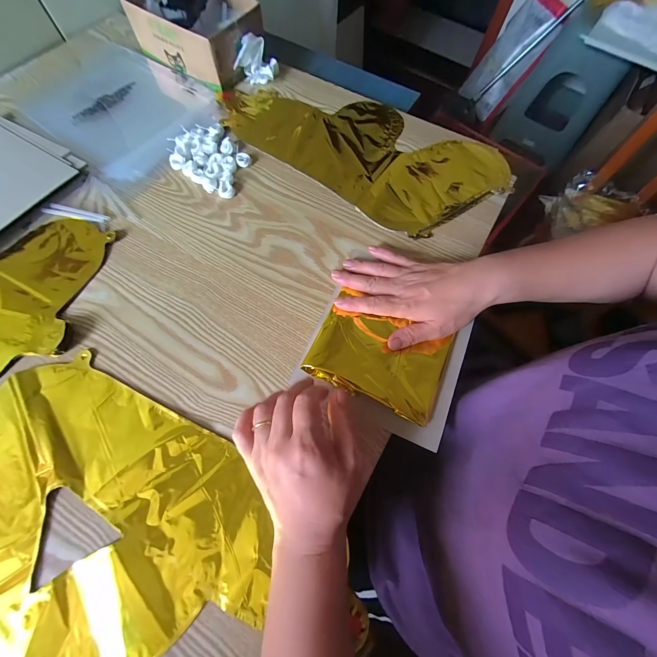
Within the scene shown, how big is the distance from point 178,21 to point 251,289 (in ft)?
1.444

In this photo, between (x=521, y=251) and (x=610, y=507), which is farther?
(x=521, y=251)

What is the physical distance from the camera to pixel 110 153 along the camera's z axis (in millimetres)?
429

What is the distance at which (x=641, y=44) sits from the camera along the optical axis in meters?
1.199

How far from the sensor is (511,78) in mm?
1594

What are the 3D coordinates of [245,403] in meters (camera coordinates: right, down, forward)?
(-0.086, 0.078, 0.303)

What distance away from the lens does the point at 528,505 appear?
175mm

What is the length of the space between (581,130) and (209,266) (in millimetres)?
1980

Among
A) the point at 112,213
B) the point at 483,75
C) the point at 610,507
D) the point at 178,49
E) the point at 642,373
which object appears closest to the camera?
the point at 610,507

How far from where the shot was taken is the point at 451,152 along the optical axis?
444mm

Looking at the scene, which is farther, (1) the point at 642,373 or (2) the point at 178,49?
(2) the point at 178,49

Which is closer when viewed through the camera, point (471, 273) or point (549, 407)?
point (549, 407)

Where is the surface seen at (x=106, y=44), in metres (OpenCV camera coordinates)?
(-0.404, -0.518, 0.528)

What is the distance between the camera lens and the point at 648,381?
17.5 cm

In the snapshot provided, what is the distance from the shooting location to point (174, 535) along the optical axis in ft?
0.840

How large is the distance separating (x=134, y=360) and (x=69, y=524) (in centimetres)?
15.4

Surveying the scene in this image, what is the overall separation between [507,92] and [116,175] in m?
2.066

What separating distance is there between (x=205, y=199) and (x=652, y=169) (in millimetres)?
2064

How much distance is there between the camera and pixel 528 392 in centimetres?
23.9

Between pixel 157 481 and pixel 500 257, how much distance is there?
1.326 feet

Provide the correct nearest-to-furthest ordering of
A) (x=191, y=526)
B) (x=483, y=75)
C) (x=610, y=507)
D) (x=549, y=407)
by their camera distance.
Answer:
(x=610, y=507), (x=549, y=407), (x=191, y=526), (x=483, y=75)

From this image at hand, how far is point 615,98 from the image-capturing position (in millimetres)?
1320

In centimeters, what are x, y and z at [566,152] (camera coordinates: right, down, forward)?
(123.0, -90.8, 149.9)
